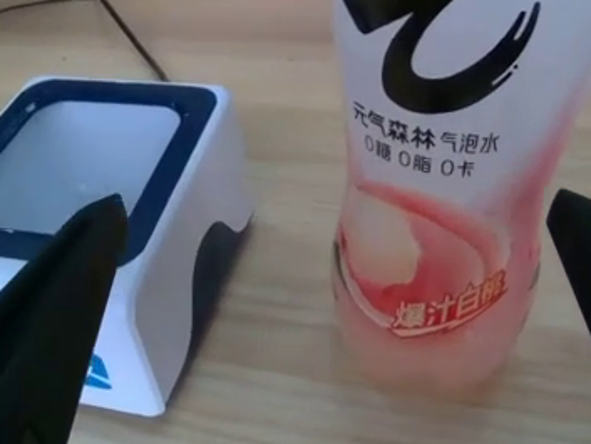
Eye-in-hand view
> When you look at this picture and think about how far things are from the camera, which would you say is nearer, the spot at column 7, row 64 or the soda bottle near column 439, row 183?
the soda bottle near column 439, row 183
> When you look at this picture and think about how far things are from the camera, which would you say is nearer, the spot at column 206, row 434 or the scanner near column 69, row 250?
the scanner near column 69, row 250
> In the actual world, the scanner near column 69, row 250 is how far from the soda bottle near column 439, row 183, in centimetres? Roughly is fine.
approx. 8 cm
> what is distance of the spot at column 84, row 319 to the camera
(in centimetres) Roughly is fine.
approx. 10 cm
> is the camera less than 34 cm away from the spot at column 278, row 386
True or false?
true
